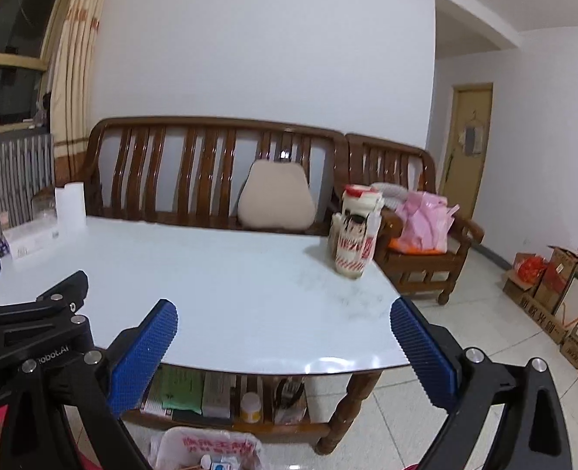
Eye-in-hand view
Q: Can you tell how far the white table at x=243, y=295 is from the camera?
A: approx. 48.0 centimetres
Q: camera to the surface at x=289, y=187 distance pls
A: approx. 147.5 centimetres
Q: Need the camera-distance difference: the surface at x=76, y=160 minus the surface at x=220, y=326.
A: approx. 81.5 centimetres
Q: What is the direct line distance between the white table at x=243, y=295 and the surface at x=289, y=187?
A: approx. 106.8 centimetres
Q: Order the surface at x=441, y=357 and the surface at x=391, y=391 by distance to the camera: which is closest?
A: the surface at x=441, y=357
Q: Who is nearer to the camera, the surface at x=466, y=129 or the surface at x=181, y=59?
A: the surface at x=181, y=59
